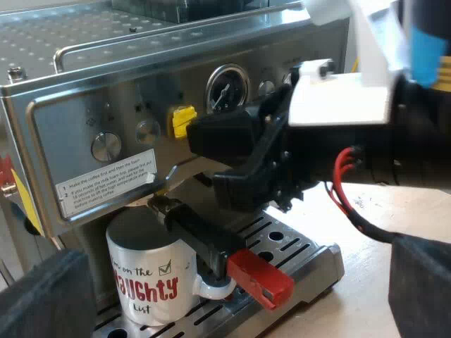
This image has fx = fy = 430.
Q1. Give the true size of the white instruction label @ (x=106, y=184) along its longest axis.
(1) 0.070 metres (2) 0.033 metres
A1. (1) 0.070 metres

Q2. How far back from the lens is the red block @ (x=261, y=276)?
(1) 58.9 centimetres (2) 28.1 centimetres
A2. (2) 28.1 centimetres

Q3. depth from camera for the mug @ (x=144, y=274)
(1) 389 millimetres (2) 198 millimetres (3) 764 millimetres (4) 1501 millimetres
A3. (1) 389 millimetres

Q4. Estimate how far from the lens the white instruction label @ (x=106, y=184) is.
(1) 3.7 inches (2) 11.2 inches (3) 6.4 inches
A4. (2) 11.2 inches

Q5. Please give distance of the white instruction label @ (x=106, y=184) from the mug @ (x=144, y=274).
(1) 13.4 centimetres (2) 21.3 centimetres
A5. (1) 13.4 centimetres

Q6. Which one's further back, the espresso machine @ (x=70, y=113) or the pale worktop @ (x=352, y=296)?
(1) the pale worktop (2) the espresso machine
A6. (1) the pale worktop

